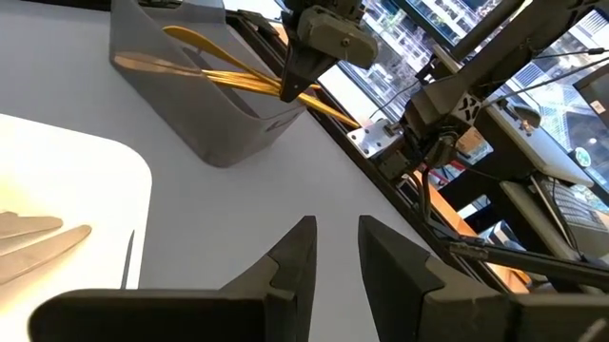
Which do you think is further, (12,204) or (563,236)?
(563,236)

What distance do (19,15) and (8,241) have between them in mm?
246

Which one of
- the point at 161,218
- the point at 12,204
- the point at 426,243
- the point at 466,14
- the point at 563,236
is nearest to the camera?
the point at 12,204

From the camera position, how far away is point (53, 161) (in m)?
0.167

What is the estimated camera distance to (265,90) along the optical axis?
0.333 m

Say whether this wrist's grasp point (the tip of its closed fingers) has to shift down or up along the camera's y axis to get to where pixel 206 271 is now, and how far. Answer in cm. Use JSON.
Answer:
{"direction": "down", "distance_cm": 5.7}

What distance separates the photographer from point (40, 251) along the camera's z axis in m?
0.176

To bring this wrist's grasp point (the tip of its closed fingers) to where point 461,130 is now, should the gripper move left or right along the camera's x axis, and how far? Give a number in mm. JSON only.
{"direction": "right", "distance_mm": 194}

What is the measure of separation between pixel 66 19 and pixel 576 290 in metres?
0.908

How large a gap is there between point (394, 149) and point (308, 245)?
1.338ft

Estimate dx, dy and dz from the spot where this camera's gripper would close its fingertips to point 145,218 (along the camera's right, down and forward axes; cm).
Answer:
(-9.5, 0.4, 5.1)

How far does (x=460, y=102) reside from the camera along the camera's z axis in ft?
1.252

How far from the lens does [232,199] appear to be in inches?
11.79

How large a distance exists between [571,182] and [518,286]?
572mm

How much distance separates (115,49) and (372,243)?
33.4 cm

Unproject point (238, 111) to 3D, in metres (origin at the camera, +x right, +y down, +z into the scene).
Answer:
(-0.058, -0.053, 0.258)

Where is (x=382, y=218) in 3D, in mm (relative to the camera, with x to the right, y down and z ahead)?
(103, 62, 427)

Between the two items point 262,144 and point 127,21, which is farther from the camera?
point 262,144

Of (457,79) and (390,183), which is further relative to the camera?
(390,183)

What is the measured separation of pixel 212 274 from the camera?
9.56 inches

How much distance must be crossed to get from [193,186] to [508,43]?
1.253 ft

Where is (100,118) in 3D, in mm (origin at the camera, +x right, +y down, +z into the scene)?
(-184, -50, 271)

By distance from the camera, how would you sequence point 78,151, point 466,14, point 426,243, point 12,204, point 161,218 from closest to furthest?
point 78,151
point 12,204
point 161,218
point 426,243
point 466,14

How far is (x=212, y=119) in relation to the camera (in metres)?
0.274

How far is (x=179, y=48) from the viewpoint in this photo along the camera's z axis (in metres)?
0.261

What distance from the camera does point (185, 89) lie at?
276mm

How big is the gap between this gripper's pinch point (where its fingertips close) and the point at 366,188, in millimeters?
354
